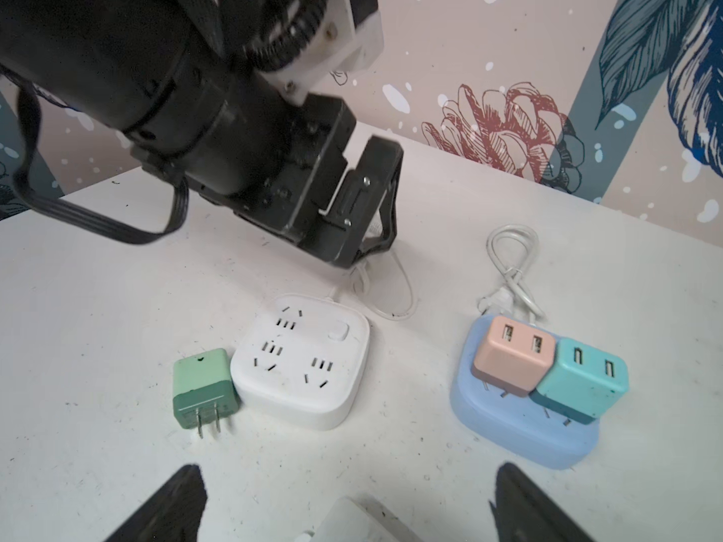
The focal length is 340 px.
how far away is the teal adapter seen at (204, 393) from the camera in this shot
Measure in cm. 24.5 cm
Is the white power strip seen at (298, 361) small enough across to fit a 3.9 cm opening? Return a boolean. False
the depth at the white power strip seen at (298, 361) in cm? 26.0 cm
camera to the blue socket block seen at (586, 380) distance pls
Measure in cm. 20.7 cm
